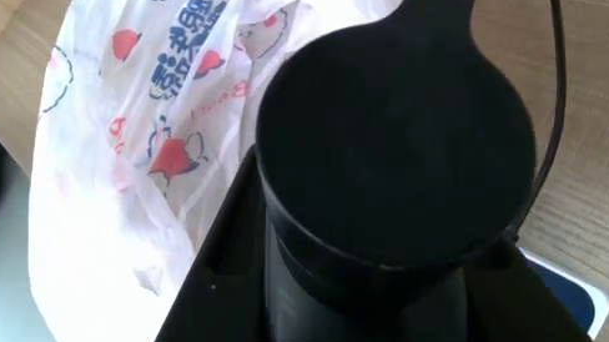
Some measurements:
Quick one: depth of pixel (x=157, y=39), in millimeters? That's 326 mm.
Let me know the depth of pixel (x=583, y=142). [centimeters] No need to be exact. Close to 24 cm.
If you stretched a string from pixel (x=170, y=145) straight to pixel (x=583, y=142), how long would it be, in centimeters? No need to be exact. It comes to 30 cm.
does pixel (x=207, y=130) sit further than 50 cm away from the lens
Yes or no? no
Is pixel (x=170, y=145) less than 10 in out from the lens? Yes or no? no
